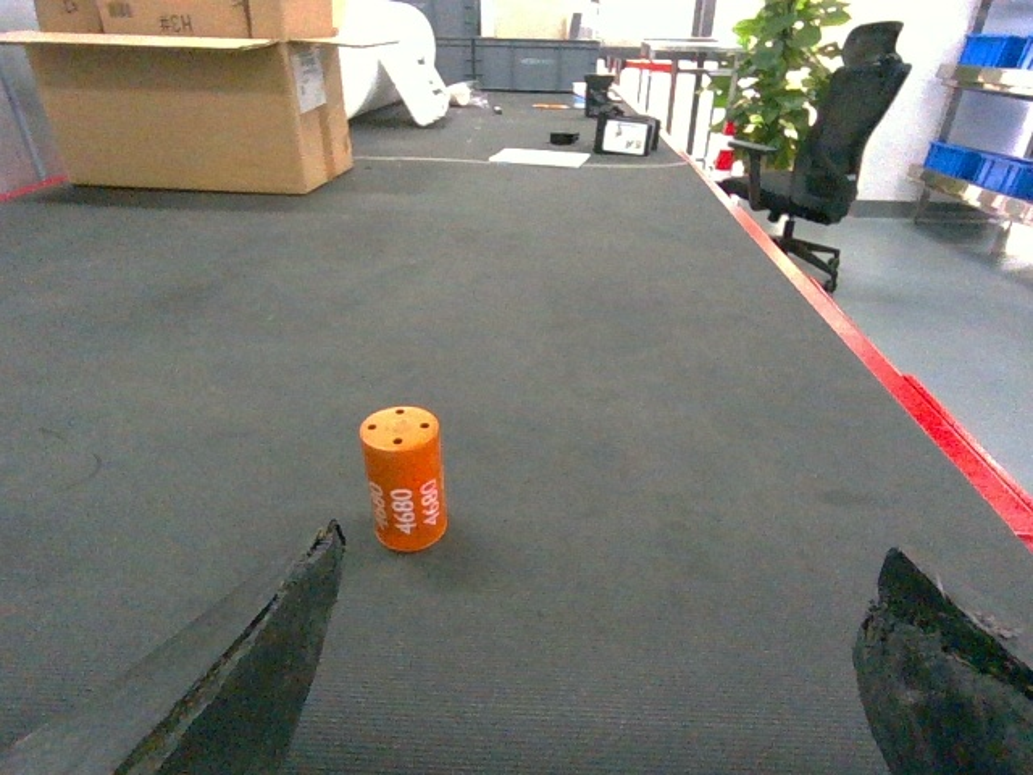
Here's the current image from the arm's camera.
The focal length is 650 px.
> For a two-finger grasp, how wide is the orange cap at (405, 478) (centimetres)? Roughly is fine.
Something like 4 centimetres.
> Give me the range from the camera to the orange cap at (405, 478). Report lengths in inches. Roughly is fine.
It's roughly 15 inches from the lens.
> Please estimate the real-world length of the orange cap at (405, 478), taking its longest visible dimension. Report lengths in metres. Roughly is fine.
About 0.09 metres, I think.
